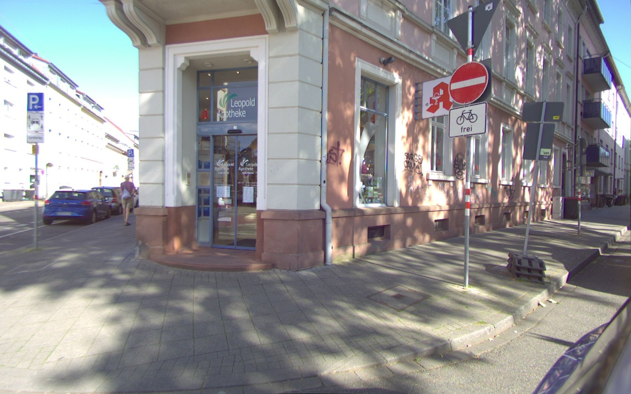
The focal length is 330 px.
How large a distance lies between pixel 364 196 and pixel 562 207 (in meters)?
14.1

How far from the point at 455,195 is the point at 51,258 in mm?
9452

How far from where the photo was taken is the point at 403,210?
719 centimetres

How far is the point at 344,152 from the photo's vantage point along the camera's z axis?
237 inches

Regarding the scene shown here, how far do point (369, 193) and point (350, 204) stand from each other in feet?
3.93

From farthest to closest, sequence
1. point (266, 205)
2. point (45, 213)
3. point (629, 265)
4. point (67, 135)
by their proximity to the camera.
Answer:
point (67, 135) → point (45, 213) → point (629, 265) → point (266, 205)

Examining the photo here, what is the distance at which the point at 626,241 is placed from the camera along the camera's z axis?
1053 cm

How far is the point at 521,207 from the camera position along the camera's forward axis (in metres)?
12.6

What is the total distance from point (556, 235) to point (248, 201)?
9449 mm

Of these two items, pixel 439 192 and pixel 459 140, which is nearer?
pixel 439 192

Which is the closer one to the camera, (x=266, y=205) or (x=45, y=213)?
(x=266, y=205)

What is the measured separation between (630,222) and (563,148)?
4.45 m

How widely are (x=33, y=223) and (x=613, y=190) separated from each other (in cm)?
4391

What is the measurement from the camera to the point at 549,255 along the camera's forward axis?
712cm

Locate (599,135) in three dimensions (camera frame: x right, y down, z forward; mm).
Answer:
(22475, -4315, 25393)

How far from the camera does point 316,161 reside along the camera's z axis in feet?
18.0

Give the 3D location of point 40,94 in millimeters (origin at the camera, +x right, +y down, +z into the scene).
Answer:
(-6045, -2126, 7279)

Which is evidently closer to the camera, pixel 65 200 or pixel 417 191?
pixel 417 191

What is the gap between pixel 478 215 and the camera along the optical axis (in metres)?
10.4

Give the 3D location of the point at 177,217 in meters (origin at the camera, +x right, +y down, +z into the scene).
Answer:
(-2.43, 0.43, 5.91)

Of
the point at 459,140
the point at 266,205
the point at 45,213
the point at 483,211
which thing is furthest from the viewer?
the point at 45,213

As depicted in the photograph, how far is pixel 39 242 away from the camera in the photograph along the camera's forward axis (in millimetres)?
8428

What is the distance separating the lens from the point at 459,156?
9.16m
